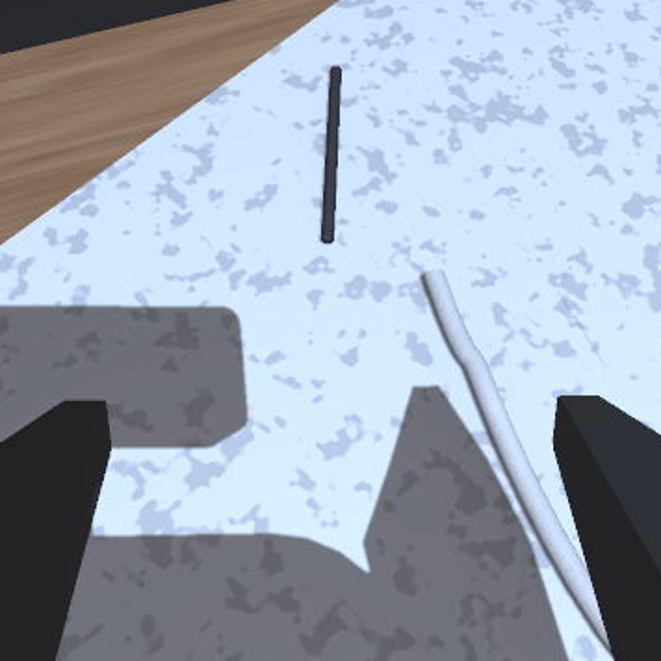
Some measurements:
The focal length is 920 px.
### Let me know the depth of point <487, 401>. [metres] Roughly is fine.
0.20 m

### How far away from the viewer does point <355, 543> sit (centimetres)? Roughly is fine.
19 cm

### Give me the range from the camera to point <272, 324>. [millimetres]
212 mm

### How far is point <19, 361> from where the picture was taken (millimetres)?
205 mm

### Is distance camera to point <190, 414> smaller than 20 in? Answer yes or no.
yes

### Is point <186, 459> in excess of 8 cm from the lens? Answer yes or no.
yes

